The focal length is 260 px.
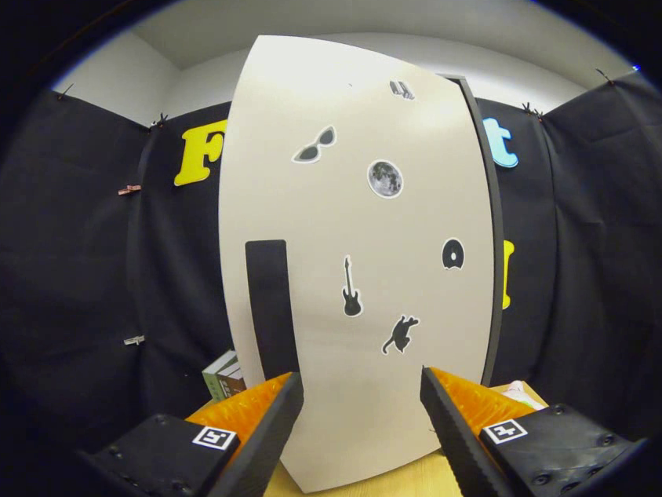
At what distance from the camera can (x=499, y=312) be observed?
0.33 meters

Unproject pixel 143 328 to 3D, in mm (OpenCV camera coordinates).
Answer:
(-780, 343, 792)

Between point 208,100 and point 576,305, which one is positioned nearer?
point 576,305

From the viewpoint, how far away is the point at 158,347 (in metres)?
0.82

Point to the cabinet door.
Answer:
(360, 250)

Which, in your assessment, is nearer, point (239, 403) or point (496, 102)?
point (239, 403)

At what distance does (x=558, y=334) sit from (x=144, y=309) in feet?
5.85

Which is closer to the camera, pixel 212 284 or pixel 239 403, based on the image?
pixel 239 403

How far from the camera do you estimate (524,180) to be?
2.730ft

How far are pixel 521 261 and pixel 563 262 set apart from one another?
0.23m

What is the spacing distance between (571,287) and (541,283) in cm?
15.2

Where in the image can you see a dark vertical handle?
[271,305]

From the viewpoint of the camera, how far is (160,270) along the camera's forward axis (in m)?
0.87

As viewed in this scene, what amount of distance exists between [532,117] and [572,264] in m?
0.85

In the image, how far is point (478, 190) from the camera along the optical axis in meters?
0.33

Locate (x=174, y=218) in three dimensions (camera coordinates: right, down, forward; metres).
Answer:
(-0.641, -0.151, 0.909)

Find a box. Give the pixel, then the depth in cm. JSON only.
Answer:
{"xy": [223, 376], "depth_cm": 48.9}

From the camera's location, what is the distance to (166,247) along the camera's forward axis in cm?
87.9

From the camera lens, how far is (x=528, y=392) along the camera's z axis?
1.780ft

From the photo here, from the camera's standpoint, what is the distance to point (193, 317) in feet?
2.87
